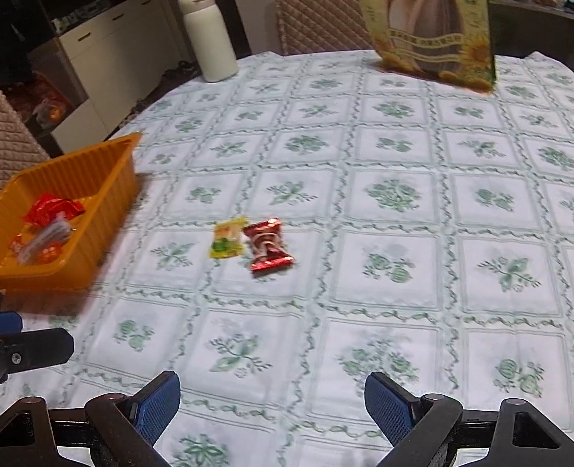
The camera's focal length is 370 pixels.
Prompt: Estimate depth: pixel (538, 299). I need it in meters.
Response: 0.235 m

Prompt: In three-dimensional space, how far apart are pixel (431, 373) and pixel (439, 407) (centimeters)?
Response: 15.7 cm

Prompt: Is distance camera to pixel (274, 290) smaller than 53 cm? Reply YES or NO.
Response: YES

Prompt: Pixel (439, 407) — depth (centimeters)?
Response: 8.1 cm

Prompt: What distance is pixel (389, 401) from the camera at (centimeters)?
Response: 10.4 cm

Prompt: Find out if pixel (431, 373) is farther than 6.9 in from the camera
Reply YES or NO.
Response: YES

